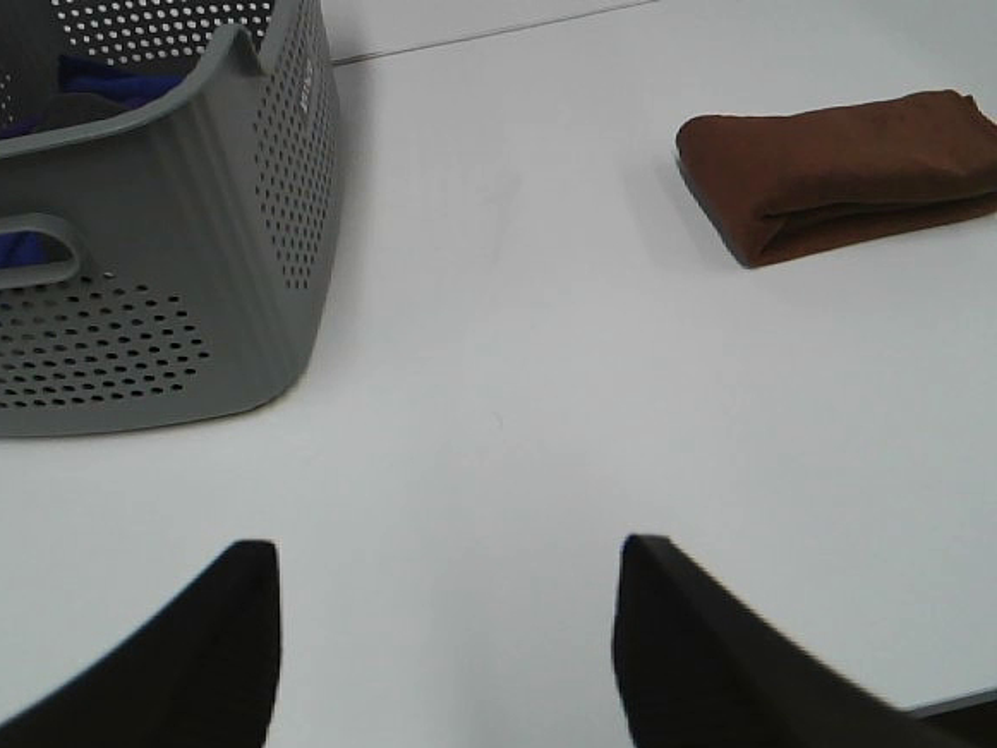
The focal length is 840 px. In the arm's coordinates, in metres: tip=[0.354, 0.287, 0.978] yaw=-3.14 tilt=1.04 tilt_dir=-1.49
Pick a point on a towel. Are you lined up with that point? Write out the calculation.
Towel: pixel (843, 170)
Where the gripper would land if lowered straight down: below the picture
Error right in the picture ≈ 0.201 m
Error up in the picture ≈ 0.333 m
Picture right, in the arm's axes = (cos(yaw), sin(yaw)) = (cos(-3.14), sin(-3.14)) = (-1.000, -0.002)
Picture up, in the arm's axes = (-sin(yaw), cos(yaw)) = (0.002, -1.000)
Move = error right × picture right + error up × picture up = 0.201 × (-1.000, -0.002) + 0.333 × (0.002, -1.000) = (-0.200, -0.333) m
Target = tip + move = (0.354, 0.287) + (-0.200, -0.333) = (0.154, -0.046) m
Distance to move = √((-0.200)² + (-0.333)²) = 0.388 m
Lined up (within 0.02 m)? 0.388 ≥ 0.02, so no
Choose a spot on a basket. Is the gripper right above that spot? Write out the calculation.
Basket: pixel (122, 292)
Where the gripper would land if lowered straight down: below the picture
Error right in the picture ≈ -0.161 m
Error up in the picture ≈ 0.217 m
Picture right, in the arm's axes = (cos(yaw), sin(yaw)) = (cos(-3.14), sin(-3.14)) = (-1.000, -0.002)
Picture up, in the arm's axes = (-sin(yaw), cos(yaw)) = (0.002, -1.000)
Move = error right × picture right + error up × picture up = -0.161 × (-1.000, -0.002) + 0.217 × (0.002, -1.000) = (0.161, -0.217) m
Target = tip + move = (0.354, 0.287) + (0.161, -0.217) = (0.515, 0.070) m
Distance to move = √(0.161² + (-0.217)²) = 0.270 m
Lined up (within 0.02 m)? 0.270 ≥ 0.02, so no
